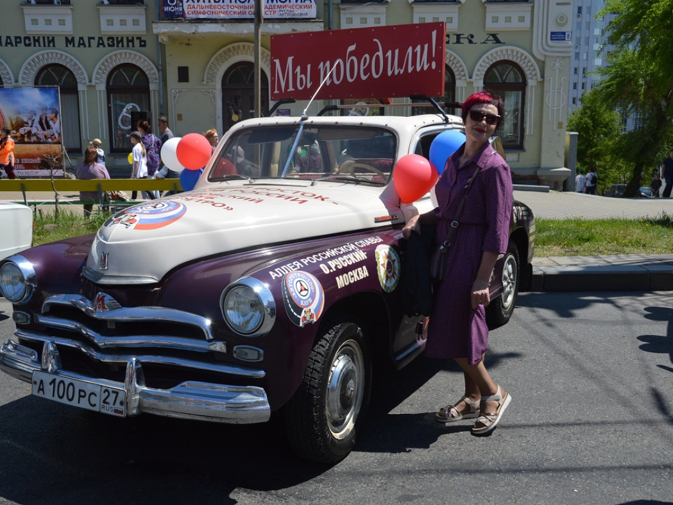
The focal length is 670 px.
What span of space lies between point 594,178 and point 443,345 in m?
29.0

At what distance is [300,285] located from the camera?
3.03 meters

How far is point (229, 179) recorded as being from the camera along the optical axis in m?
4.81

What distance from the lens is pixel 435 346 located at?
3.71m

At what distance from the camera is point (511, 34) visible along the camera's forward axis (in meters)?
18.9

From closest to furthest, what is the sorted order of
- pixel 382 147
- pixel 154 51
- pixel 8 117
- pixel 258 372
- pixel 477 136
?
pixel 258 372, pixel 477 136, pixel 382 147, pixel 8 117, pixel 154 51

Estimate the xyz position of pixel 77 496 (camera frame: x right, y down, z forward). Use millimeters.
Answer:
(-1201, 1132, 3130)

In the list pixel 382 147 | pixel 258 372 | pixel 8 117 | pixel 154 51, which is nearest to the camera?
pixel 258 372

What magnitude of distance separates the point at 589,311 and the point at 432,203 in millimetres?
2632

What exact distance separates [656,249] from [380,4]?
40.7 feet

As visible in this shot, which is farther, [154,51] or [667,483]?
[154,51]

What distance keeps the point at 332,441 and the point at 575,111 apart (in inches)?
2118

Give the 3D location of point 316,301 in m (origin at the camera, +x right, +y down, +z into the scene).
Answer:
(-0.09, 0.22, 3.07)

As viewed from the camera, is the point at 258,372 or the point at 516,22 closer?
the point at 258,372

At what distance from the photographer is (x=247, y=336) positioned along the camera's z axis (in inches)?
115

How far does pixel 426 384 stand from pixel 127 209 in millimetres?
2295

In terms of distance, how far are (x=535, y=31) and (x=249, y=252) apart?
17.5m

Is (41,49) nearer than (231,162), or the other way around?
(231,162)

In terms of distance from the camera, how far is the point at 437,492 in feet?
10.5

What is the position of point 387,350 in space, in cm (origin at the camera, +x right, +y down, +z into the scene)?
(29, 55, 381)

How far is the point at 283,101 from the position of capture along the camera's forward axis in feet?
19.6

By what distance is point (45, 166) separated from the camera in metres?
15.8

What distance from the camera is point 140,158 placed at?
12034 mm
